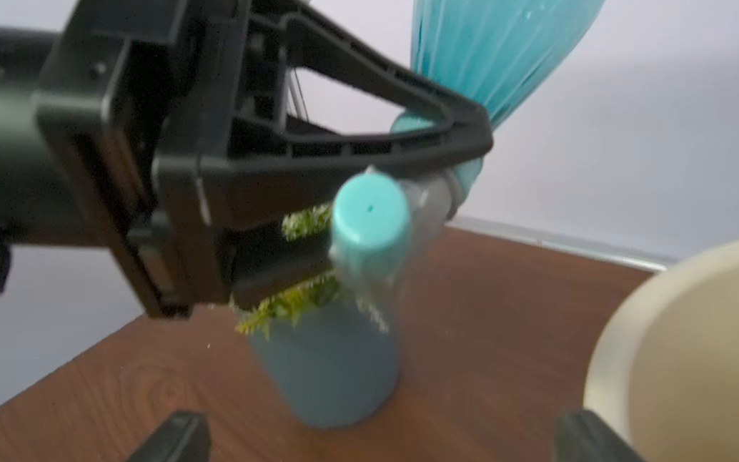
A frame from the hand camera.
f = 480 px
1. Report the depth value at the potted plant @ column 327, row 368. Roughly is fine.
Depth: 0.39m.
2. How far into the scene is the cream bucket @ column 692, row 297, counting from the camera? Roughly is fine.
About 0.21m.
3. In this image, is point column 490, row 268 over 1m away from the camera? Reply YES or NO.
NO
4. If I'm looking through this camera, how far away is point column 417, row 188? Roughly is fine.
About 0.14m from the camera.
5. Given point column 265, row 102 and point column 69, row 392, return the one closer to the camera.
Point column 265, row 102 is nearer the lens.
